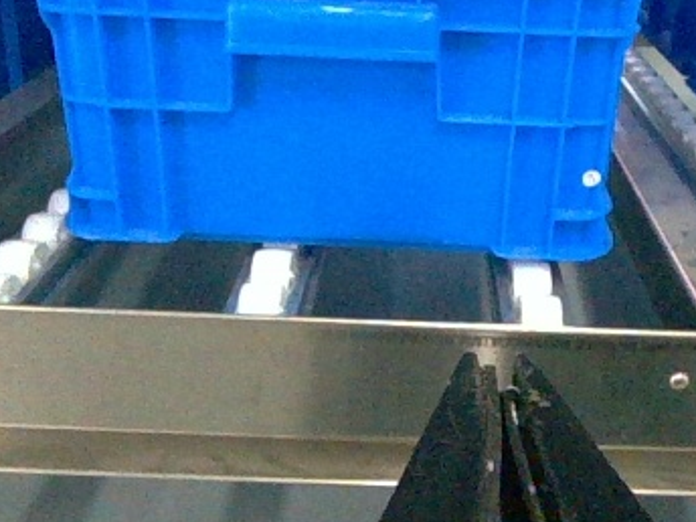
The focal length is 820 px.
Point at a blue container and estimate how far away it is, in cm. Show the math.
Pixel: (290, 69)
Opposite edges: (56, 60), (618, 84)
Apparent span = √((618 − 56)² + (84 − 60)²) = 563 px
Physical span ≈ 29.2 cm
Distance from the camera = focal length × physical span / apparent span = 820 × 29.2 / 563 = 42.5 cm
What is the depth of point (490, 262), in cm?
48.4
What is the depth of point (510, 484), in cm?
8.5
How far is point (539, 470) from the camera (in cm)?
8.0
